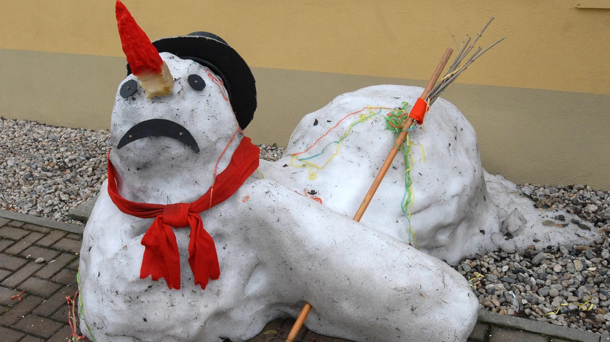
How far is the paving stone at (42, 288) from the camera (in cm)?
374.8
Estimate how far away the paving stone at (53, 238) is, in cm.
434.8
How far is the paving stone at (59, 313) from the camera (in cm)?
347.1
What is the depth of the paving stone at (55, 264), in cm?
397.9
